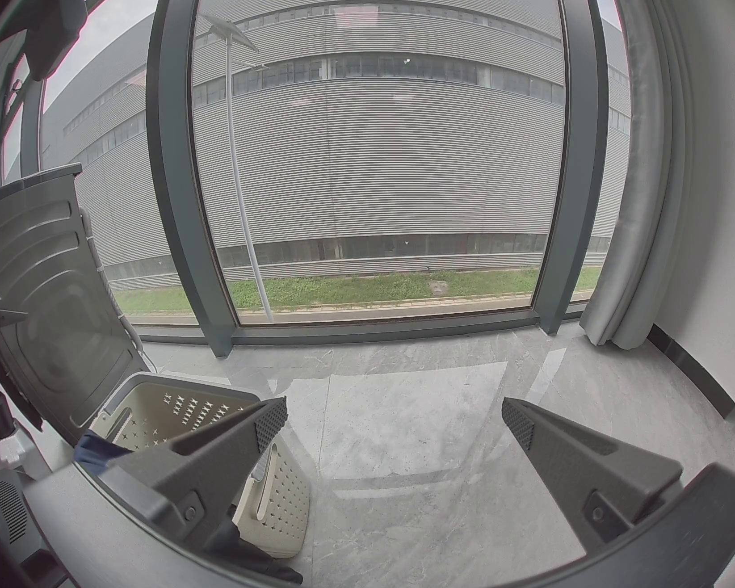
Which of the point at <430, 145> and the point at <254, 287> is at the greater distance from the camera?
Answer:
The point at <254, 287>.
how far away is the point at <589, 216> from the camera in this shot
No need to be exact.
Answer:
0.61 meters.
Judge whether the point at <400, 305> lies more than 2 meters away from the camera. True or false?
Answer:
False.
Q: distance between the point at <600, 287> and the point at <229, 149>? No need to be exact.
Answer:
1.56 meters.
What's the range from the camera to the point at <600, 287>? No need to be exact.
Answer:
0.71 meters.
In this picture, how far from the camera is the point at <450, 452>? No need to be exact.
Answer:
0.54 meters.
